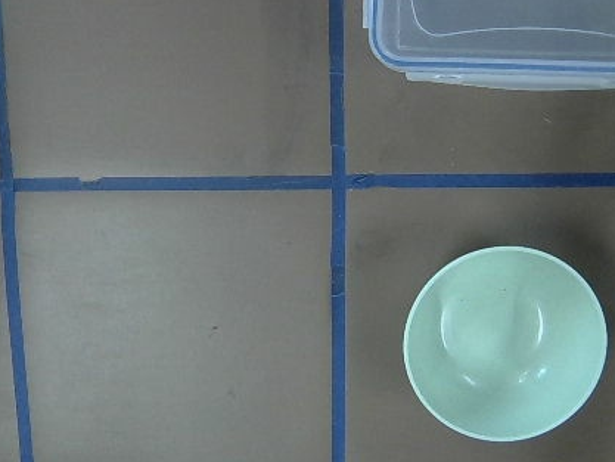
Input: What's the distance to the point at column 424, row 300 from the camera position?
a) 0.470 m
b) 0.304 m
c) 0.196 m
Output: a) 0.470 m
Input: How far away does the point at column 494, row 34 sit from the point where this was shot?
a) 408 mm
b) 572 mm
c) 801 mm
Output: a) 408 mm
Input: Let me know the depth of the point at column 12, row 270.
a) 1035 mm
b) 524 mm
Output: b) 524 mm
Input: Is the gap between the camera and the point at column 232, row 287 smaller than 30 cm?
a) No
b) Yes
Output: a) No
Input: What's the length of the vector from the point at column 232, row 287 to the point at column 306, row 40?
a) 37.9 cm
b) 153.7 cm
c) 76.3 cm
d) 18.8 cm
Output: d) 18.8 cm
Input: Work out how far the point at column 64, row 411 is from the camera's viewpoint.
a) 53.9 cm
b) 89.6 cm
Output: a) 53.9 cm
